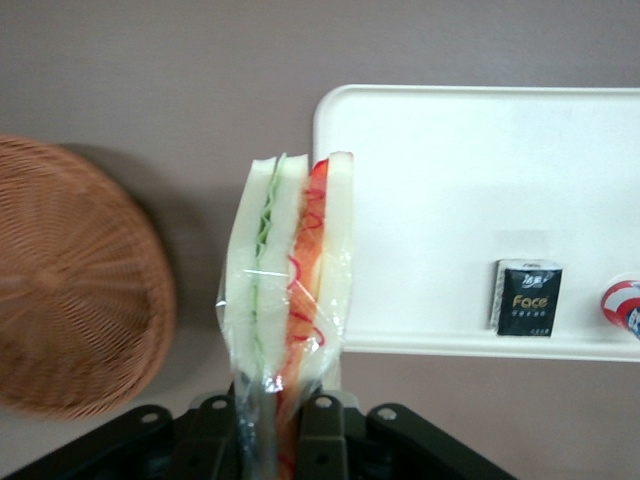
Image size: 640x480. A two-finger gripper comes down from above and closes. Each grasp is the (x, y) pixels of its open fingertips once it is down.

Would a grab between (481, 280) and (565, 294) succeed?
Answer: Yes

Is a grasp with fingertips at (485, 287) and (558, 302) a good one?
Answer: Yes

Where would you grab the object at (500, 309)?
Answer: [[484, 295], [559, 298]]

